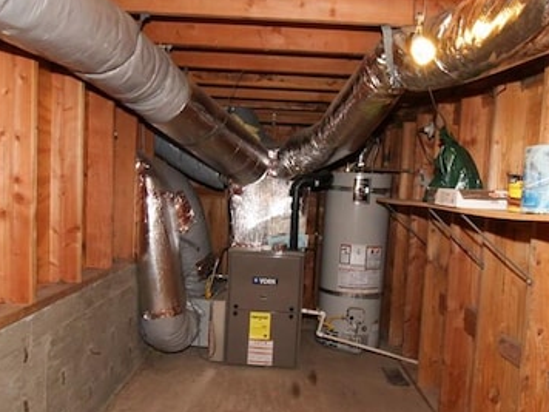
The actual distance between the wooden beam seen at (269, 2) and the green plastic bag seen at (454, 167) is close to 0.9 m.
From the lens, the green plastic bag is about 2.2 m away.
